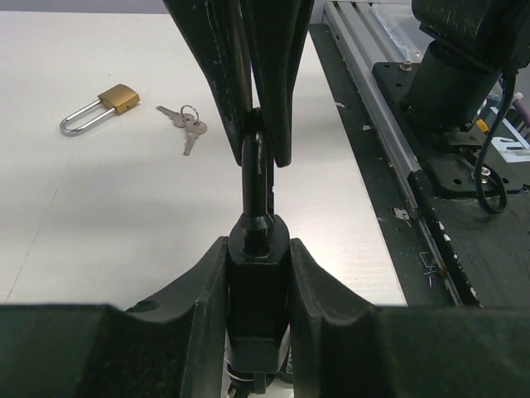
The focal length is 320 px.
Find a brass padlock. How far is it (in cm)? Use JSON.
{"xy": [118, 99], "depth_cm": 29.9}
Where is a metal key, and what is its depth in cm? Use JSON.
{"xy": [194, 128], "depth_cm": 29.2}
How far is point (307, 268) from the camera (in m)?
0.105
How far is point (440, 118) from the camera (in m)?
0.280
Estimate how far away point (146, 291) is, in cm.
19.4
